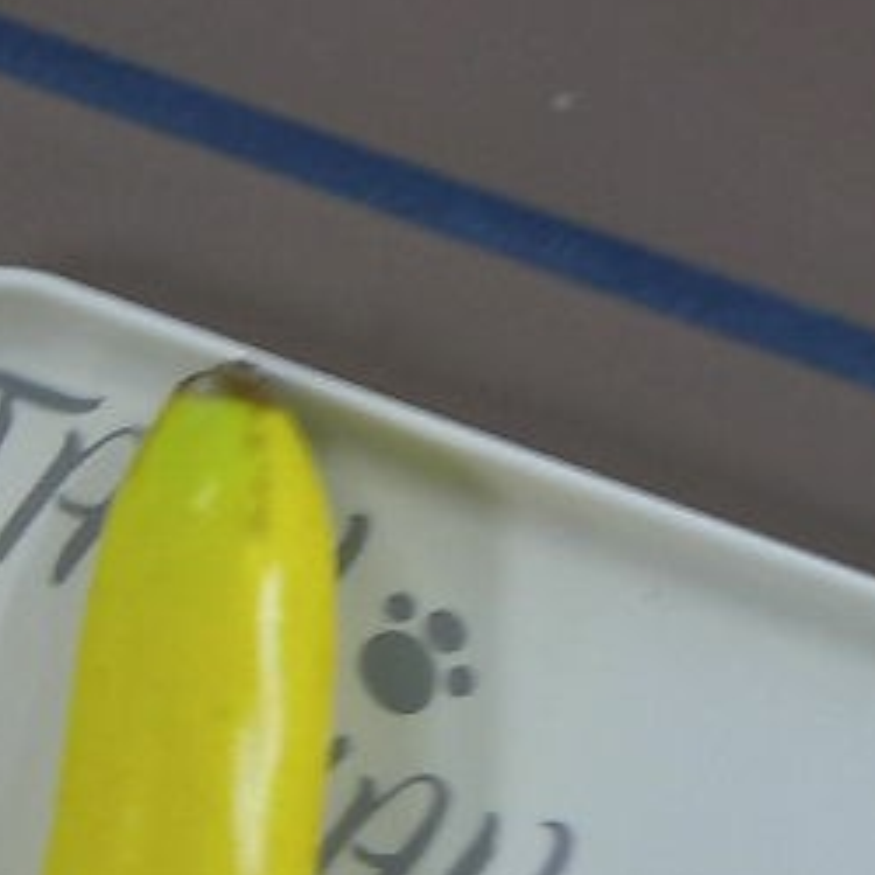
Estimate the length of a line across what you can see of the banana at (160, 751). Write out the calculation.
True size ~ 3.7 cm
Edges: (68, 732), (319, 784)
Size in the image = sqrt((319 - 68)**2 + (784 - 732)**2) = 256 px
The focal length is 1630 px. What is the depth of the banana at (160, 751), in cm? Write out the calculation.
Distance from the camera = focal length * true size / size in the image = 1630 * 3.7 / 256 = 23.6 cm
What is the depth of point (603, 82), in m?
0.282
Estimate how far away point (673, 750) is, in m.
0.267
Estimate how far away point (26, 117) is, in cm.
28.7
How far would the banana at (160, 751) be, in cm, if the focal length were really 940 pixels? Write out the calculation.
Distance from the camera = focal length * true size / size in the image = 940 * 3.7 / 256 = 13.6 cm
